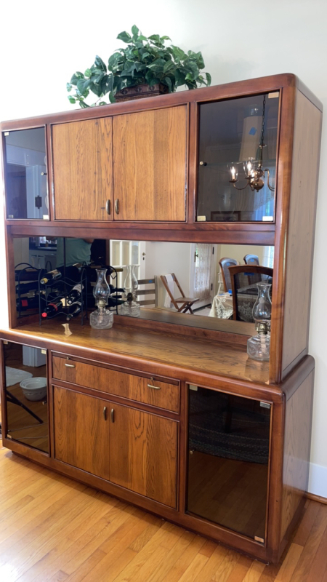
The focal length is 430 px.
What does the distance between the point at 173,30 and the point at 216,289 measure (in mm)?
1488

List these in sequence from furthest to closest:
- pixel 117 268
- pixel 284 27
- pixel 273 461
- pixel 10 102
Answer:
pixel 10 102 → pixel 117 268 → pixel 284 27 → pixel 273 461

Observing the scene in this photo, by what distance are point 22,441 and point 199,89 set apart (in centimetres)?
221

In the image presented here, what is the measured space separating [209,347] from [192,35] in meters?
1.71

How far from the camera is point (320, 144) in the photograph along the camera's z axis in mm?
2090

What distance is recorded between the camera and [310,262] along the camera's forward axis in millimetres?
2115

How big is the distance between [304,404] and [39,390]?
146 cm

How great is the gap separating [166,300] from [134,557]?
4.16 ft

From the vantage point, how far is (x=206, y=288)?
7.54 ft

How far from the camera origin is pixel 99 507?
2.24m

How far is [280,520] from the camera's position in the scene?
1.80 metres

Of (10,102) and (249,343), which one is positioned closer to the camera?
(249,343)

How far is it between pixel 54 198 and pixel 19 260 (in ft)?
1.80

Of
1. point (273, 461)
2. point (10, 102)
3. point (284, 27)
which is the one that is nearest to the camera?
point (273, 461)

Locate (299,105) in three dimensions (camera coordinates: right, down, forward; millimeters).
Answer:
(539, -735, 1702)

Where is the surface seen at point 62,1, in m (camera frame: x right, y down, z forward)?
(-0.67, -1.90, 2.83)

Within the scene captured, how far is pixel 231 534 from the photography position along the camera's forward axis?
1908 mm

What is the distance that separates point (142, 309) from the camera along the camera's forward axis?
8.50 feet

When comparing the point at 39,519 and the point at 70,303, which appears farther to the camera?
the point at 70,303

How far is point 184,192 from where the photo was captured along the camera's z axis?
1938 millimetres

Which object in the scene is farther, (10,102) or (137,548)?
(10,102)

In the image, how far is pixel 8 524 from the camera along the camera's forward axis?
83.2 inches

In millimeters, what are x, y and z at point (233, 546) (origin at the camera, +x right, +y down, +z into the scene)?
(314, 1145, 1928)
